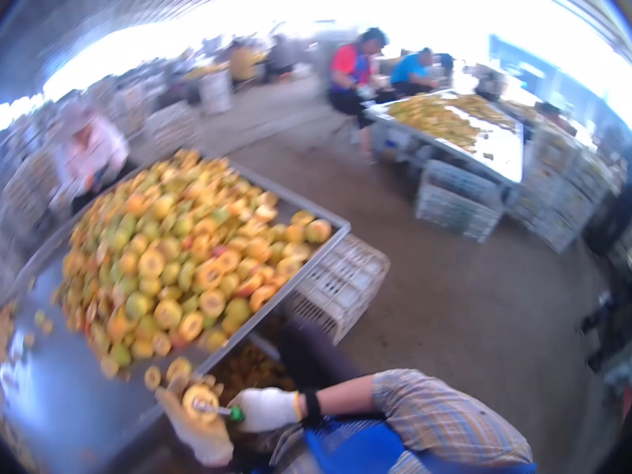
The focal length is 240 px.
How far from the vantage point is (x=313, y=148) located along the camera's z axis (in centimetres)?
217.5

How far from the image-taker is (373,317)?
96.7cm

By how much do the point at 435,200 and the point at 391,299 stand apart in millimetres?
616

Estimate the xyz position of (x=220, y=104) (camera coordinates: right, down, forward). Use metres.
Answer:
(-1.192, -1.675, 2.553)

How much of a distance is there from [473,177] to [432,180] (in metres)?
0.32

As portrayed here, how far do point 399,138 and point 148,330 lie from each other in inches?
75.54

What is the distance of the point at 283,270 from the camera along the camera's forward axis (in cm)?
63.0

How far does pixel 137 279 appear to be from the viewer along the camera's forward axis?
0.48 m

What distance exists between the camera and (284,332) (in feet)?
1.96

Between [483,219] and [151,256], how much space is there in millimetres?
1542

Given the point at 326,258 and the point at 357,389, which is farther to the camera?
the point at 326,258

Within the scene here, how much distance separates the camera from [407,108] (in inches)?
52.86

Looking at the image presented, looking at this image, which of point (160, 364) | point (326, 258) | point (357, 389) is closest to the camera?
point (357, 389)

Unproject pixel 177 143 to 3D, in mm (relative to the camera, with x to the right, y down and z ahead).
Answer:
(-921, -623, 1338)

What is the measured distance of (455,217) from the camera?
1242 mm

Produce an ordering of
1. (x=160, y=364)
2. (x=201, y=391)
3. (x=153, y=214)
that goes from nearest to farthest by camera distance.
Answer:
1. (x=201, y=391)
2. (x=160, y=364)
3. (x=153, y=214)

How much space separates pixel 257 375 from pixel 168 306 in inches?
13.50

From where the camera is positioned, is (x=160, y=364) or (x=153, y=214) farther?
(x=153, y=214)

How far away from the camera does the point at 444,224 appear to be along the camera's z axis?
51.87 inches

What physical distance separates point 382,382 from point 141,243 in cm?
64.7

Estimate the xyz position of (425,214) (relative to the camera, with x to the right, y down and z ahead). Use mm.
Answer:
(662, -137, 1357)

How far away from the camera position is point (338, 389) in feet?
1.14

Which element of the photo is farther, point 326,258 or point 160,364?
point 326,258
